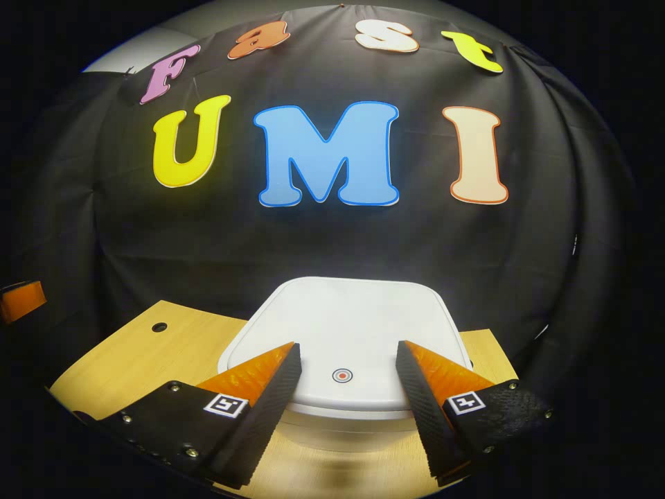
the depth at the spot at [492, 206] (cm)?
Somewhere near 43.1cm.
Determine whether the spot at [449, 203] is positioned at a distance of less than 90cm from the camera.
Yes
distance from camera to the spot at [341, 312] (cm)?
Depth: 21.5cm.
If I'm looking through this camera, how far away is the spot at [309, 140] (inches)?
The depth is 17.5in.
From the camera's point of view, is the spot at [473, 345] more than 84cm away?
No
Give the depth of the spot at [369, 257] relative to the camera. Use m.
0.519m or so.
